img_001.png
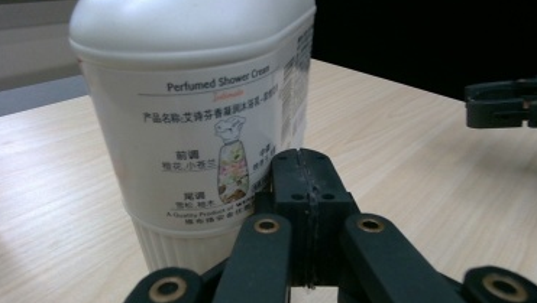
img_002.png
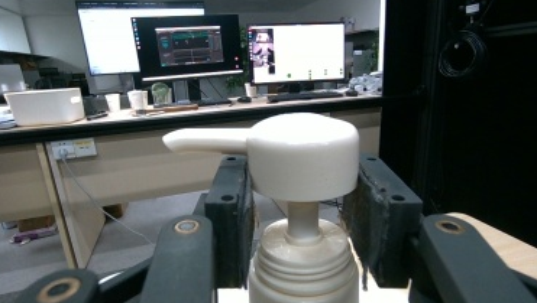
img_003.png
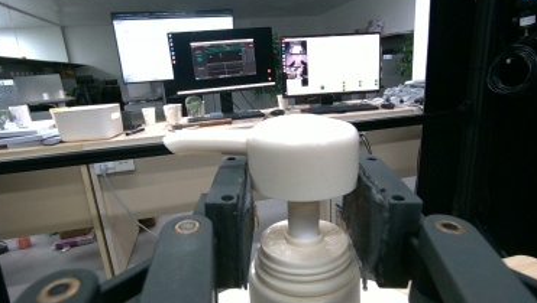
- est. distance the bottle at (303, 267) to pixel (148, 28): 160 inches.
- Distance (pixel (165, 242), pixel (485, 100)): 56 inches.
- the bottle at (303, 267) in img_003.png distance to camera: 3 inches.
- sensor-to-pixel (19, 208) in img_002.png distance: 57 inches.
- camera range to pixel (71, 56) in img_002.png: 206 inches.
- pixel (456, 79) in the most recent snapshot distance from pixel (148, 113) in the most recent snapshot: 60 inches.
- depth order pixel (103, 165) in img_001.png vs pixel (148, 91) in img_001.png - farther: Pixel (103, 165) in img_001.png.
